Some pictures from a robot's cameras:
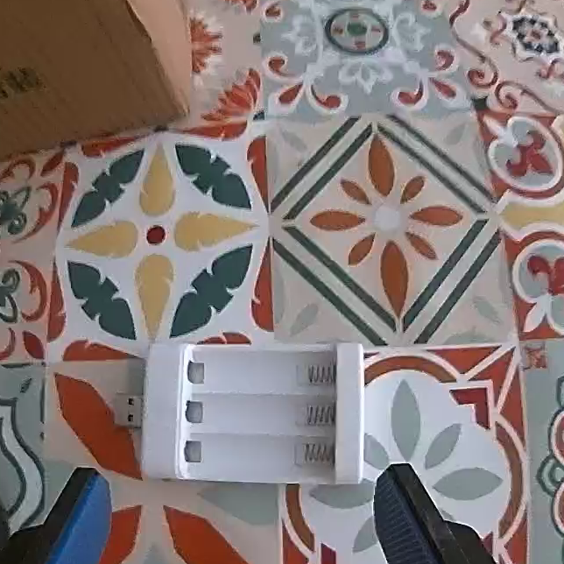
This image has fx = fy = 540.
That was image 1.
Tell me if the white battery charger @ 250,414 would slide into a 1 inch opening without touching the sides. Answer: No
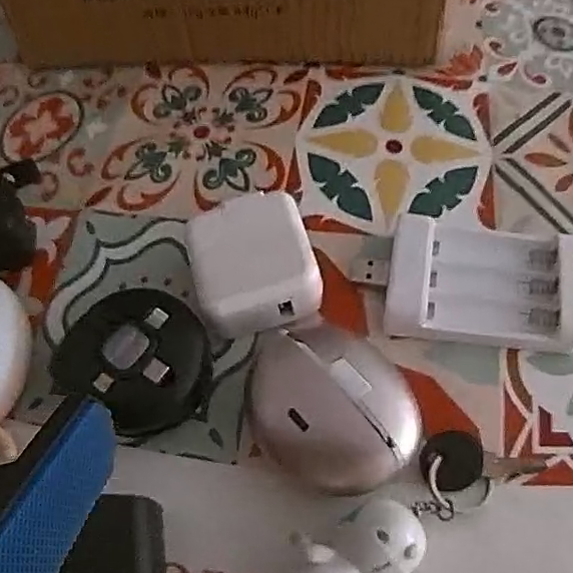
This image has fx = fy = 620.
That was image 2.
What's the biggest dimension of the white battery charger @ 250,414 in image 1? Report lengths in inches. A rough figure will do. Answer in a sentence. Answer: I'd say 3 inches.
